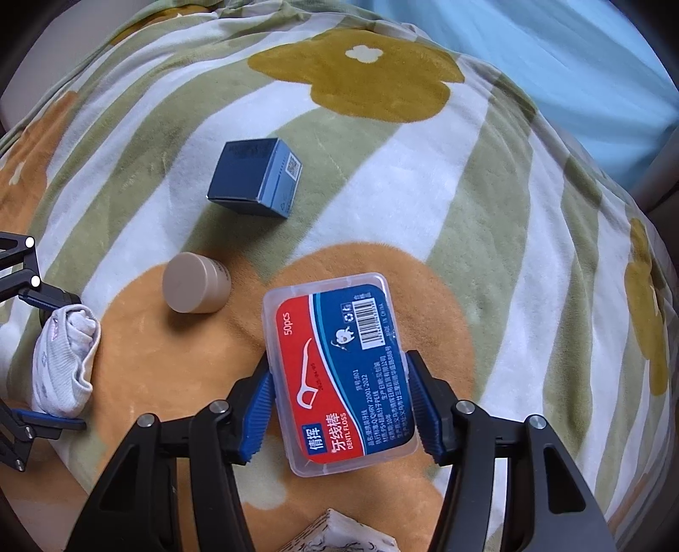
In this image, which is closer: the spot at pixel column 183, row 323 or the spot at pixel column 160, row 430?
The spot at pixel column 160, row 430 is in front.
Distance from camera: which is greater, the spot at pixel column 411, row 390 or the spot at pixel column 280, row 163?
Farther: the spot at pixel column 280, row 163
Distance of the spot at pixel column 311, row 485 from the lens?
Estimated at 111 millimeters.
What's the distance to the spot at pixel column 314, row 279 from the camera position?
It's roughly 140 millimeters from the lens.
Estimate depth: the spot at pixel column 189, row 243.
It's about 139 millimeters away.
